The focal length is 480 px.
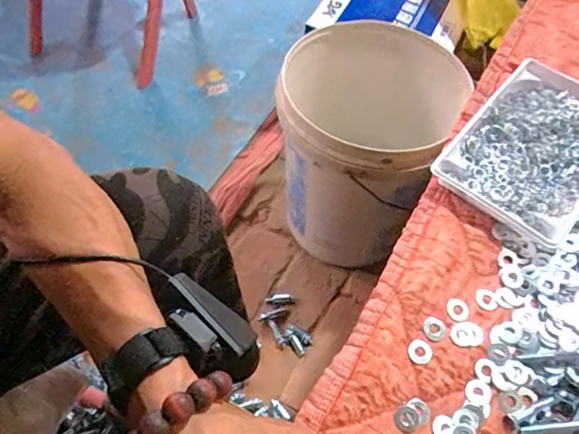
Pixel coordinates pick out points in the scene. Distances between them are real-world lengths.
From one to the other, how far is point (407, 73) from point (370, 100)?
0.10 m

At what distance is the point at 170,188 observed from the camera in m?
0.41

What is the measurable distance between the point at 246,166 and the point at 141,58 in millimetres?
368

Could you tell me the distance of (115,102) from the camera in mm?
1176

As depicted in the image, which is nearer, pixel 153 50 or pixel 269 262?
pixel 269 262

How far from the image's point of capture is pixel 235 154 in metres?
1.11

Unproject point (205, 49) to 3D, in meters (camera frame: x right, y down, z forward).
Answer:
(-0.203, -0.408, 1.219)

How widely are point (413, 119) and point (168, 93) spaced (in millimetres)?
611

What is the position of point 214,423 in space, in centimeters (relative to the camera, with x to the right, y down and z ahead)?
(-4.3, 12.0, 27.4)

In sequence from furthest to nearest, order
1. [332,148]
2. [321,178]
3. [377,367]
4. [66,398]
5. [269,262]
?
[269,262]
[321,178]
[332,148]
[66,398]
[377,367]

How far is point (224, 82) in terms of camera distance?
1.19 meters

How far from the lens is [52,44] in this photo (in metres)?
1.21

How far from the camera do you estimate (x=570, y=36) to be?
0.61 m

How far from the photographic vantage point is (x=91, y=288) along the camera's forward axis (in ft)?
1.04

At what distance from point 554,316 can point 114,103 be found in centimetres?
105.7

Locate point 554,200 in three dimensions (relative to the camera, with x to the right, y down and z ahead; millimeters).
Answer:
(279, -18, 489)

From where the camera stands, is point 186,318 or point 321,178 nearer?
point 186,318

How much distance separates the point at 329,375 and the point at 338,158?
0.36m

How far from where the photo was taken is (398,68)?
0.84m

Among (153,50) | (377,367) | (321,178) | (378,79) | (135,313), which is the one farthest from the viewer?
(153,50)

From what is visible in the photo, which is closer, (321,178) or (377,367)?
(377,367)

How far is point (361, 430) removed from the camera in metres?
0.38

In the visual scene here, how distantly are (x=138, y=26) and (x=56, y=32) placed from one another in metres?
0.19
